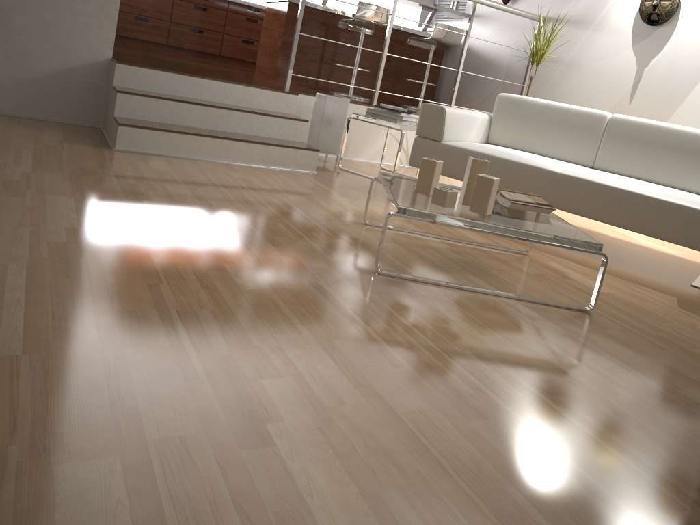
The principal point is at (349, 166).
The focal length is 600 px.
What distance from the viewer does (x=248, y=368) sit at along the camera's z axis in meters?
1.26

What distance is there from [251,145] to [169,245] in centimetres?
170

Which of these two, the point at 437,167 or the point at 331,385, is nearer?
the point at 331,385

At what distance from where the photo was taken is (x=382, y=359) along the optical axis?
1.43 meters

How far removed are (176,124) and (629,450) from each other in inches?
117

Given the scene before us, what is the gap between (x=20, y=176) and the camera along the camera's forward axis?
2355 millimetres

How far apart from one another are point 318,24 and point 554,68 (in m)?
2.21

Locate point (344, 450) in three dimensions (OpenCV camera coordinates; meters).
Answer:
(-0.01, 0.50, 1.05)

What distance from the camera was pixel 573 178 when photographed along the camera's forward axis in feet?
9.92

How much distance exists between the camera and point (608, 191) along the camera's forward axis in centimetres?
292

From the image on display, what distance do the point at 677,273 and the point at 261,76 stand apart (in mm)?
4180

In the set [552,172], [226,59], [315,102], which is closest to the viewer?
[552,172]

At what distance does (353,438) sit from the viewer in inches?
43.0

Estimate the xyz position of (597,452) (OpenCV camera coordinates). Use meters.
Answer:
(0.50, 0.58, 1.22)

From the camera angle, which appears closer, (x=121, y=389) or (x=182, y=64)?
(x=121, y=389)

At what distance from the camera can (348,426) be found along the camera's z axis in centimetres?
113

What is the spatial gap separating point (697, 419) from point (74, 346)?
144cm

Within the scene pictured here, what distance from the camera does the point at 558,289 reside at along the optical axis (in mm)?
2317

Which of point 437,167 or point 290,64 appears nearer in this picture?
point 437,167

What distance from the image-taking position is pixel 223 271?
179cm

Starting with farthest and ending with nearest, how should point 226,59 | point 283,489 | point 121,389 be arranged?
point 226,59
point 121,389
point 283,489

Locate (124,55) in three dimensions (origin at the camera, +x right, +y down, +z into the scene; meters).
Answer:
(-1.75, -0.87, 4.64)

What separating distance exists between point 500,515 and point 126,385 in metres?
0.69
